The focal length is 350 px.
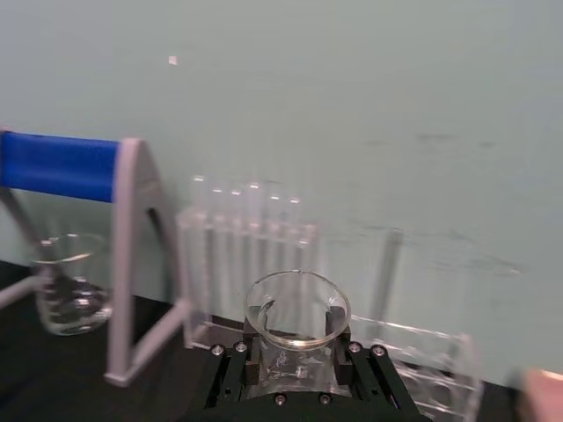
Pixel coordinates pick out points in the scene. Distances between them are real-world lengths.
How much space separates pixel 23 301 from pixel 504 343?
680mm

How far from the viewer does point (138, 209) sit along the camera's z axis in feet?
1.26

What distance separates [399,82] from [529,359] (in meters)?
0.34

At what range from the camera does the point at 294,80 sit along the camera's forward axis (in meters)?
0.38

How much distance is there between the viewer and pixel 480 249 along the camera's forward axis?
371mm

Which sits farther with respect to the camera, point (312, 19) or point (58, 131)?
point (58, 131)

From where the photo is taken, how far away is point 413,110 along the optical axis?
0.35m

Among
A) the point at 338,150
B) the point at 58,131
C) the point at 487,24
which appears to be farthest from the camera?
the point at 58,131

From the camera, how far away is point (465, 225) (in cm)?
36.8

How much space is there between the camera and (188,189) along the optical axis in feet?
1.56

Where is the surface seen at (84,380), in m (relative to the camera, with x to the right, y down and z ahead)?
(-0.228, 0.198, 0.402)

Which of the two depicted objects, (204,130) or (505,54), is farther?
(204,130)

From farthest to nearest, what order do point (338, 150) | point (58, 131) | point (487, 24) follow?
point (58, 131), point (338, 150), point (487, 24)

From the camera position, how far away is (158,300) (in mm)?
561

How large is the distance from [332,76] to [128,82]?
0.27 meters

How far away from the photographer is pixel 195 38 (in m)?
0.40

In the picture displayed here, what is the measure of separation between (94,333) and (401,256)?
42.3cm

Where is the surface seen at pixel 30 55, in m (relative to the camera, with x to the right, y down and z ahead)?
(-0.357, -0.223, 0.492)

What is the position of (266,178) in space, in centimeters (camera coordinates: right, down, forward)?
(-1.7, -4.1, 43.0)

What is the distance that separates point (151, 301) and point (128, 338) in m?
0.16

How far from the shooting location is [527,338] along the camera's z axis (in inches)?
15.13

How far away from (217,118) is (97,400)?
0.35 metres

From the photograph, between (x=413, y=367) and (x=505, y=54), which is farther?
(x=413, y=367)
